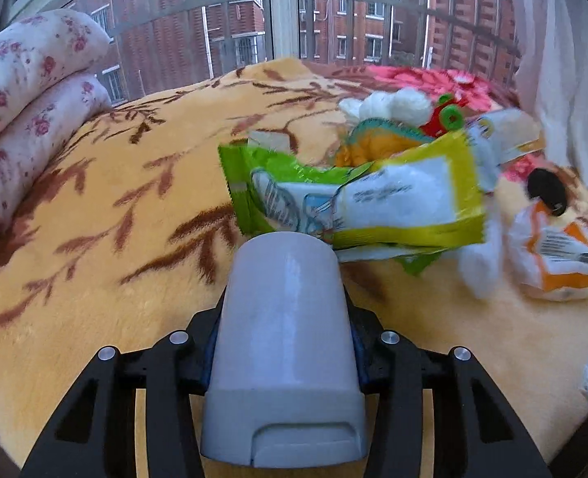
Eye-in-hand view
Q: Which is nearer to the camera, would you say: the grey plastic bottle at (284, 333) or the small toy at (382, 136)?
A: That's the grey plastic bottle.
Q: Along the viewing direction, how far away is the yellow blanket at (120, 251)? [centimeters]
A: Estimated at 15.6 centimeters.
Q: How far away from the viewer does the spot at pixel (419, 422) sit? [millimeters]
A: Roughly 43 millimeters.
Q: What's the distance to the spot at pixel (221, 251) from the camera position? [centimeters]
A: About 15.7 centimeters from the camera.
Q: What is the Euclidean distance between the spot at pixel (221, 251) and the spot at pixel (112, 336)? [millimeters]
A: Looks like 87 millimeters.
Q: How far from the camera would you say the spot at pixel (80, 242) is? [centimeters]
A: 16.1 centimeters, roughly.
